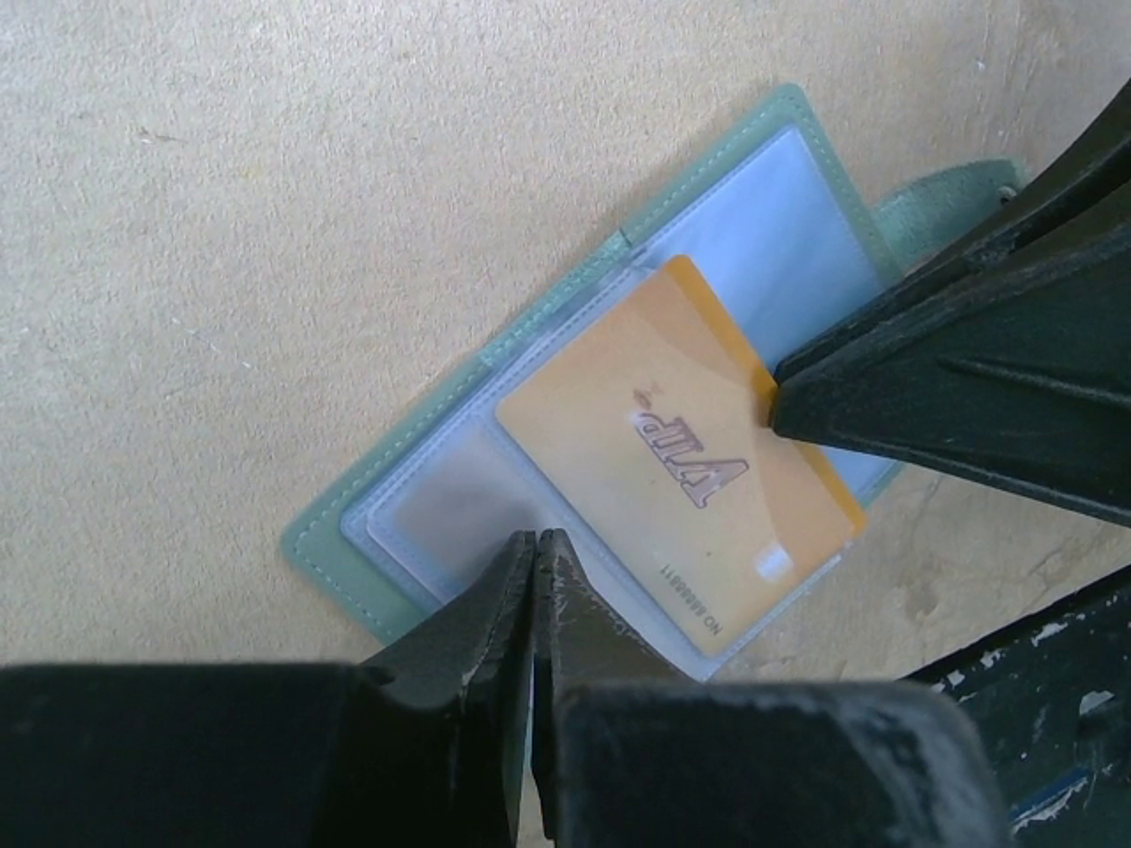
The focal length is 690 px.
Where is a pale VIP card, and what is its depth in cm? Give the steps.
Location: (642, 419)
Opposite edges: (599, 536), (772, 391)
Span in the image = √((772 − 599)² + (536 − 391)²) = 226 px
Physical span ≈ 5.3 cm
Distance from the camera = focal length × physical span / span in the image = 690 × 5.3 / 226 = 16.2 cm
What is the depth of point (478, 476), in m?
0.15
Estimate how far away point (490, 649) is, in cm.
8.3
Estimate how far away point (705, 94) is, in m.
0.16
